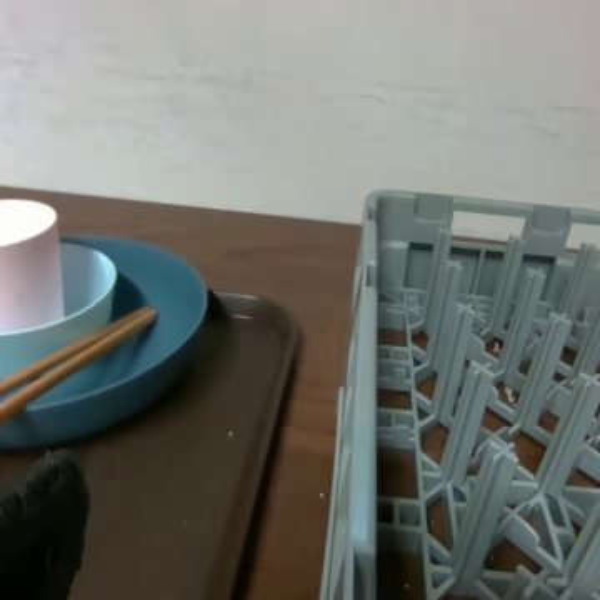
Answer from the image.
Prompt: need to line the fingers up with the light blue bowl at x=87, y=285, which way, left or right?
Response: left

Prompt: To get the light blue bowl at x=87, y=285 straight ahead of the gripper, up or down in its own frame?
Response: down

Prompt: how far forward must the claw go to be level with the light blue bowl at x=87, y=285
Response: 28.0 cm

